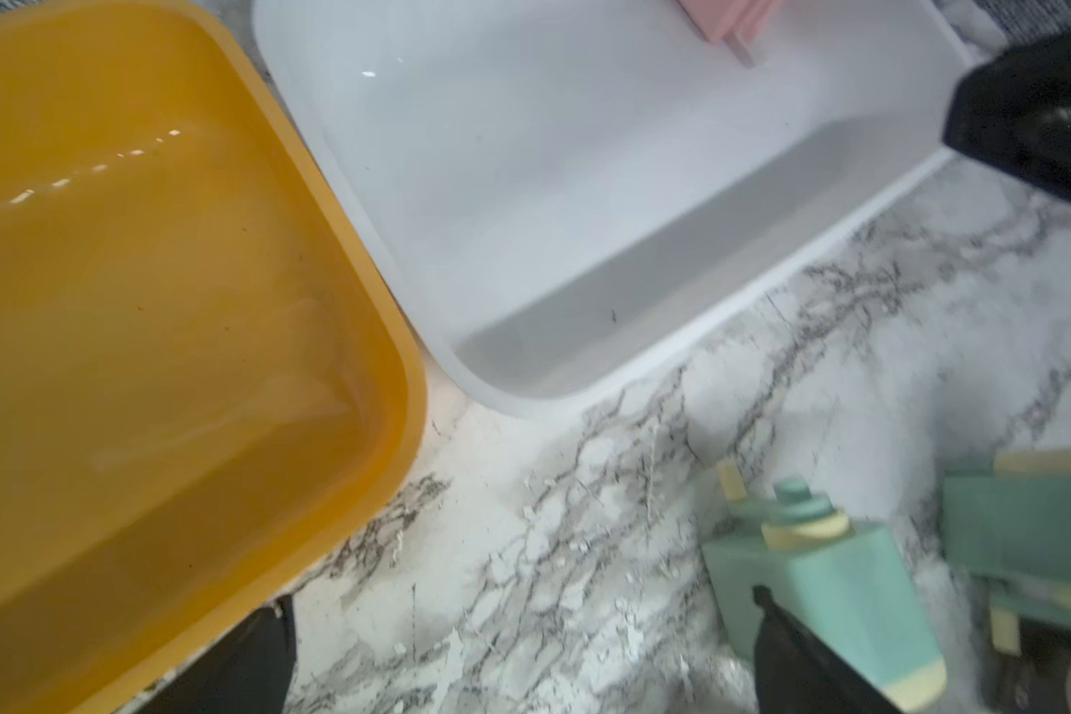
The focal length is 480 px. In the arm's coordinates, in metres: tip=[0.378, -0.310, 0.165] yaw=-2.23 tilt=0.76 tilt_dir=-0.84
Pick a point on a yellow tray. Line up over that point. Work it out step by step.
Yellow tray: at (114, 374)
Where the gripper would land: (459, 554)
Error right in the image ≈ -0.169 m
Error up in the image ≈ 0.079 m
Image right, in the arm's axes = (cos(yaw), sin(yaw)) = (cos(-2.23), sin(-2.23)) = (-0.612, -0.790)
Image up, in the arm's axes = (-sin(yaw), cos(yaw)) = (0.790, -0.612)
Move = error right × image right + error up × image up = -0.169 × (-0.612, -0.790) + 0.079 × (0.790, -0.612) = (0.166, 0.085) m
Goal = tip + move = (0.378, -0.310) + (0.166, 0.085) = (0.544, -0.225) m
Distance to move = √(0.166² + 0.085²) = 0.186 m
Already lined up (within 0.02 m)? 0.186 ≥ 0.02, so no
